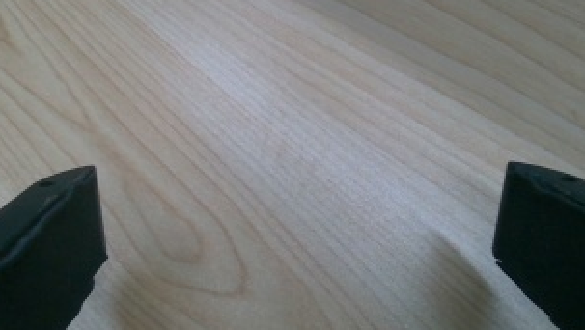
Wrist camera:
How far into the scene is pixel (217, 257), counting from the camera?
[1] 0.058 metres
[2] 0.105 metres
2

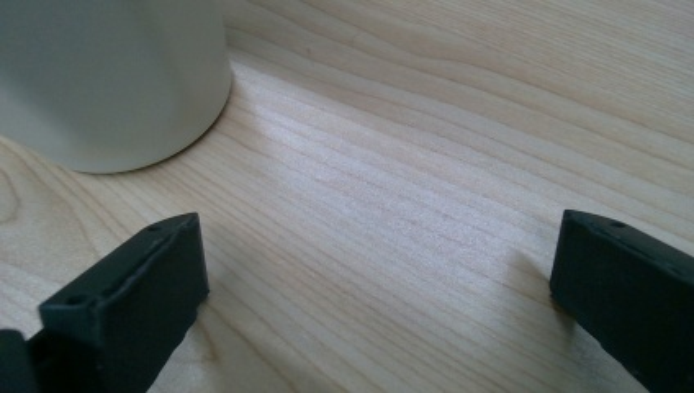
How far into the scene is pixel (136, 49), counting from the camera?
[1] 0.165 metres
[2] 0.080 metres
2

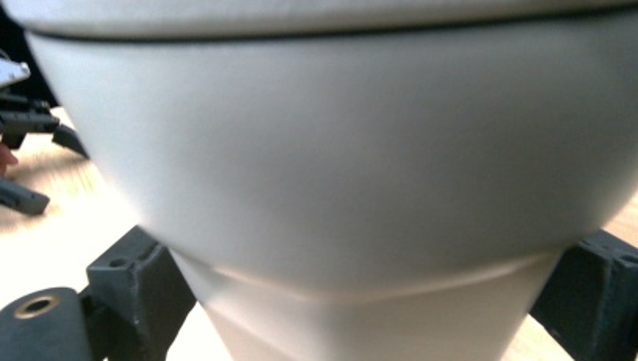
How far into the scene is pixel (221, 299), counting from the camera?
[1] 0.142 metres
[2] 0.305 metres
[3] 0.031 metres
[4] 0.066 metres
4

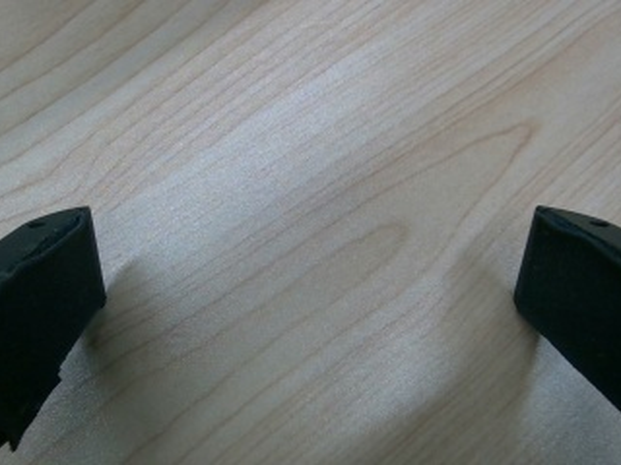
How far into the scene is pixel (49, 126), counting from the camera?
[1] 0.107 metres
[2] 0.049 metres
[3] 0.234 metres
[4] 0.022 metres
1

